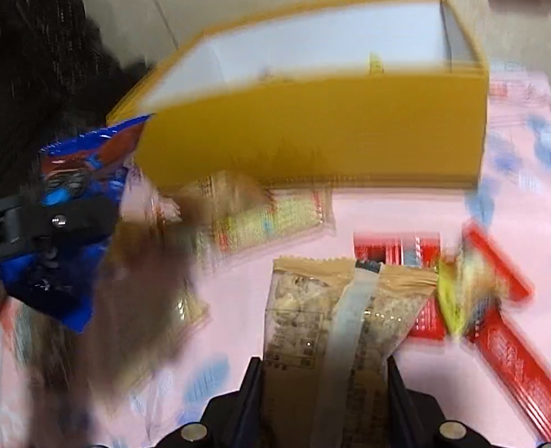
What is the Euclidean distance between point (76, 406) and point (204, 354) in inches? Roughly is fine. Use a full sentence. The segment joining point (76, 406) and point (204, 354) has a length of 6 inches.
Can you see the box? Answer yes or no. yes
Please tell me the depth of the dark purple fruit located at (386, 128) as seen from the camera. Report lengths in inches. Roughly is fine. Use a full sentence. I can't see the dark purple fruit here.
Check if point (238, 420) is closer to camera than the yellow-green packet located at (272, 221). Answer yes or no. yes
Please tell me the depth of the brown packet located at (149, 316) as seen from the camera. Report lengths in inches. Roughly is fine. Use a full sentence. The brown packet located at (149, 316) sits 12 inches from the camera.
